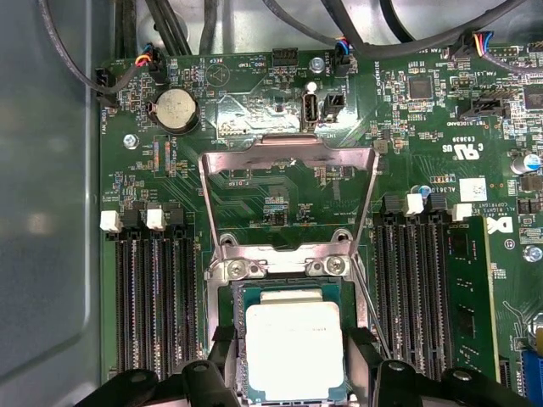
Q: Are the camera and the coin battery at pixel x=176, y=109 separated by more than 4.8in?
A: yes
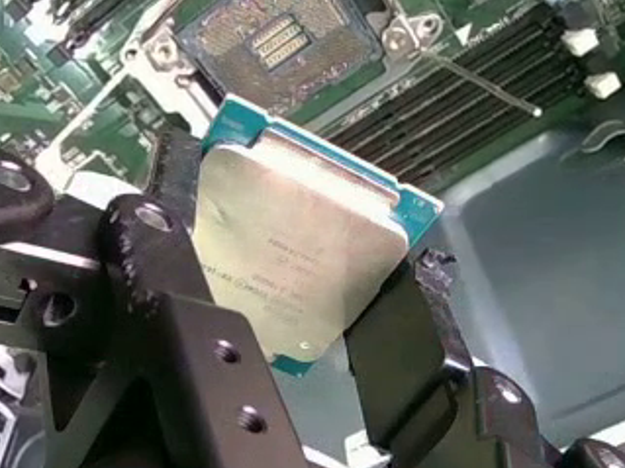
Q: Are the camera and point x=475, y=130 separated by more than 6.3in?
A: yes
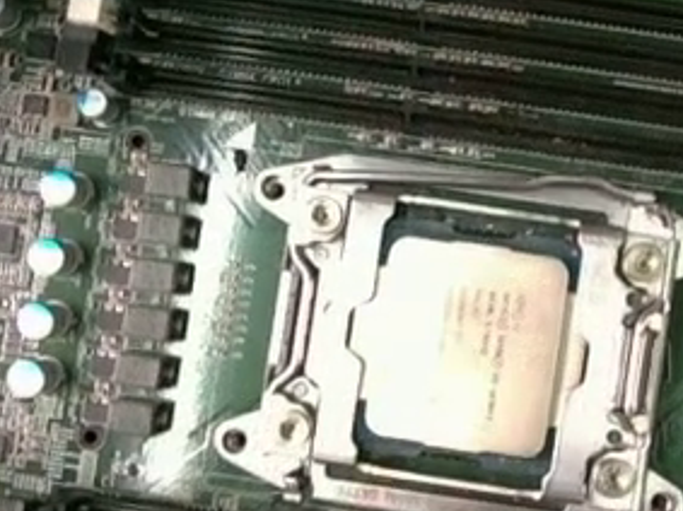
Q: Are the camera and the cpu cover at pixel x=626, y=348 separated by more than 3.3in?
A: yes
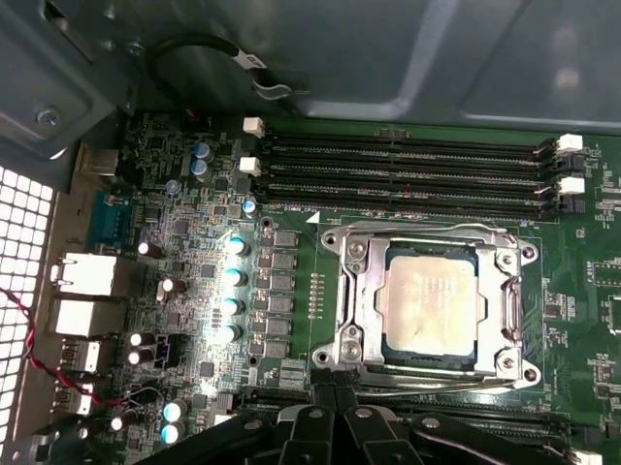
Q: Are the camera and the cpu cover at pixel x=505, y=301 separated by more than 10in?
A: no
